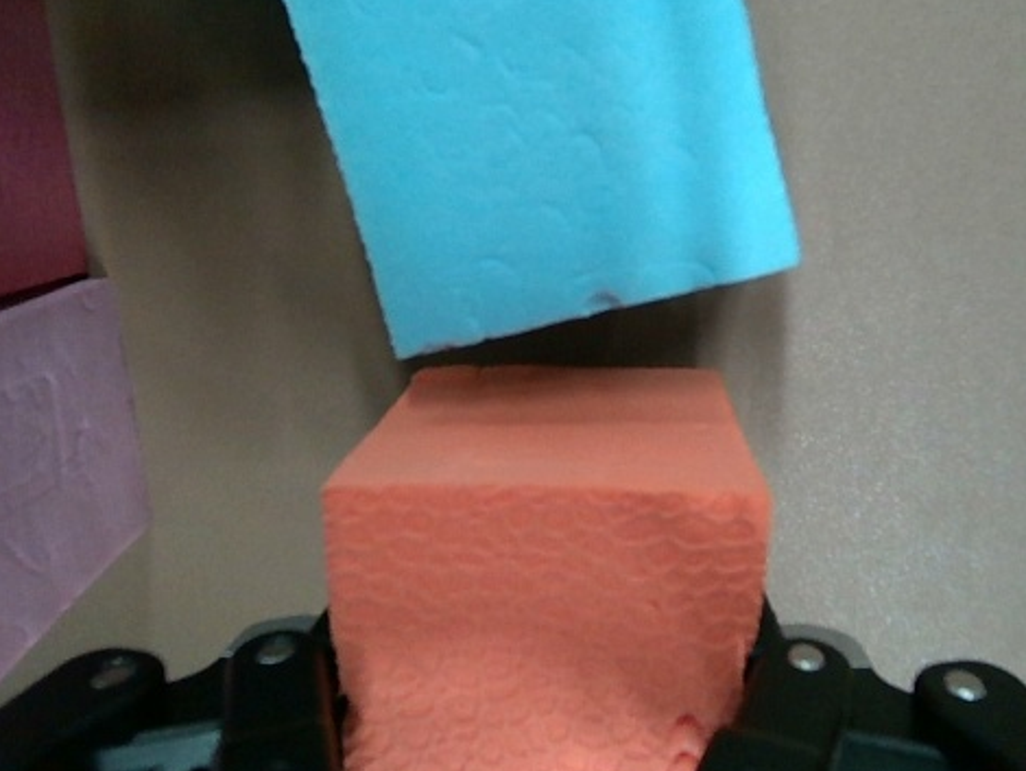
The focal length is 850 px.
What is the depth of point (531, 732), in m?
0.113
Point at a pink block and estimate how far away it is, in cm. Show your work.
Location: (29, 499)
Opposite edges: (29, 302), (29, 647)
Apparent size = 647 − 302 = 345 px
Physical size ≈ 6.3 cm
Distance from the camera = focal length × physical size / apparent size = 850 × 6.3 / 345 = 15.5 cm
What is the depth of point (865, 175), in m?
0.170
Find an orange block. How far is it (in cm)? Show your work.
Location: (549, 536)
Opposite edges: (330, 583), (762, 583)
Apparent size = 762 − 330 = 432 px
Physical size ≈ 5.7 cm
Distance from the camera = focal length × physical size / apparent size = 850 × 5.7 / 432 = 11.2 cm
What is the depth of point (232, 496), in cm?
19.2
